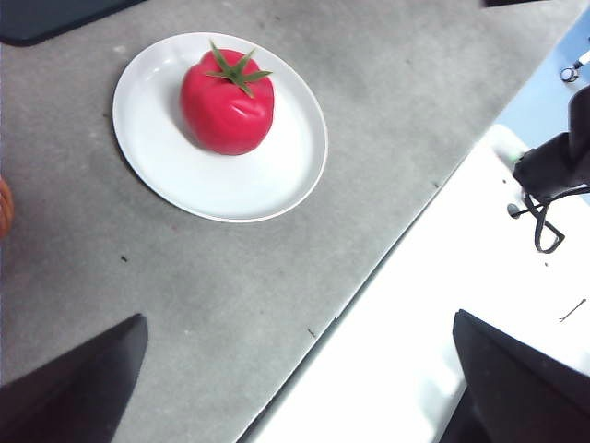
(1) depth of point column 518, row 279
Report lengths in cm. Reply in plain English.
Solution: The camera is separated from point column 518, row 279 by 45.0 centimeters.
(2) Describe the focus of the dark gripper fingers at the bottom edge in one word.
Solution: Blurry
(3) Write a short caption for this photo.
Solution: Tomato on a white plate
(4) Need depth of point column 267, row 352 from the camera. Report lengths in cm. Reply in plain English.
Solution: The range from the camera to point column 267, row 352 is 33.0 centimeters.
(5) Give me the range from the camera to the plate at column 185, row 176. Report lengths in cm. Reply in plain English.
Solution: Relative to the camera, the plate at column 185, row 176 sits at a depth of 35.0 centimeters.
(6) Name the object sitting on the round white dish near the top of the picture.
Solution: A red tomato
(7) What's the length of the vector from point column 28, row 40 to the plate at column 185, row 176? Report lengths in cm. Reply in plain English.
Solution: The plate at column 185, row 176 lies at a distance from point column 28, row 40 of about 16.5 centimeters.
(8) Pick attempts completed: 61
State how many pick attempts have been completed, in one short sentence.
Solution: 61 pick attempts have been completed.
